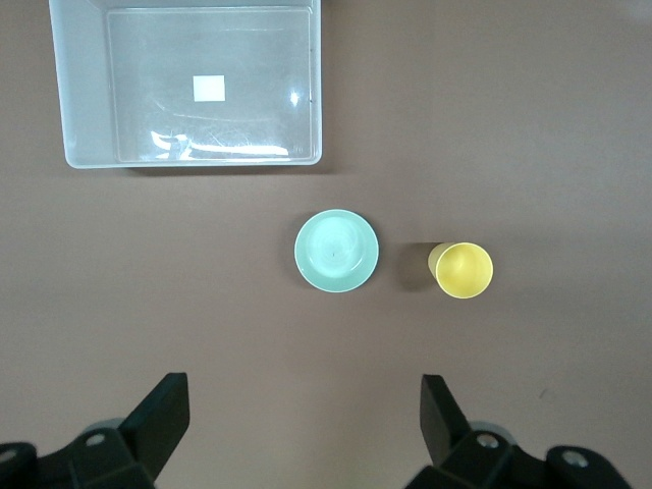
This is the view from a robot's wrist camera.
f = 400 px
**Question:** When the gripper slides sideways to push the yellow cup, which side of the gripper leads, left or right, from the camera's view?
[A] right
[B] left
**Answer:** [A] right

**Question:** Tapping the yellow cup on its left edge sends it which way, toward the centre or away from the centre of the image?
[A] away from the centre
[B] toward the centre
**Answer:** [A] away from the centre

